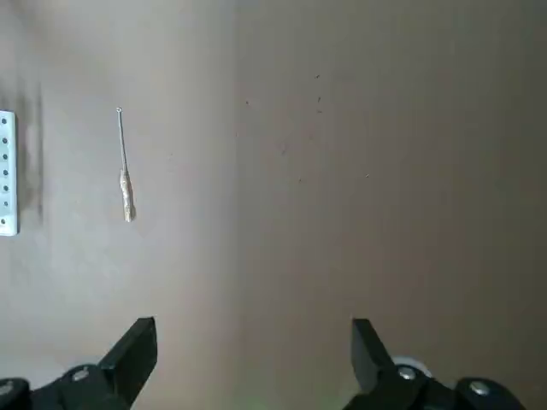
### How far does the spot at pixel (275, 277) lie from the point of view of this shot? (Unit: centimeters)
59.1 cm

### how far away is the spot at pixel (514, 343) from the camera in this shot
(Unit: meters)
0.592 m

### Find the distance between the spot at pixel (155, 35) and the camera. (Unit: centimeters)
53.5 cm

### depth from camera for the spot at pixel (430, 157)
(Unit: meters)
0.547 m

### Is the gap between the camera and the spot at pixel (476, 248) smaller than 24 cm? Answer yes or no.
no

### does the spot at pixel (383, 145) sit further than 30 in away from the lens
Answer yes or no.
no

